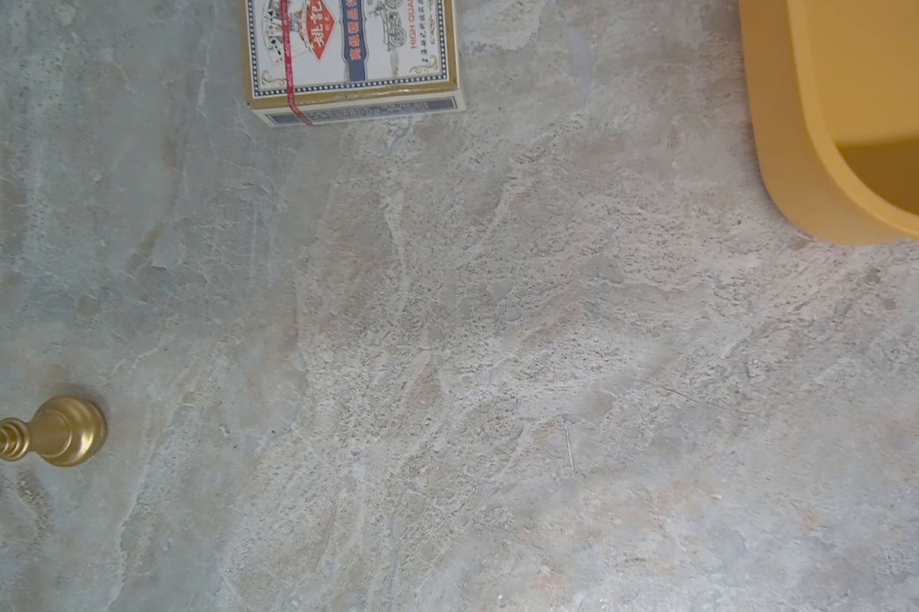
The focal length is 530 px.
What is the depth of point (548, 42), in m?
0.228
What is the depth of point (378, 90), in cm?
21.3
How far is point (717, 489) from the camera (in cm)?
22.9
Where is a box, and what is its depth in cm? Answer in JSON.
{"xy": [367, 28], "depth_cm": 21.2}
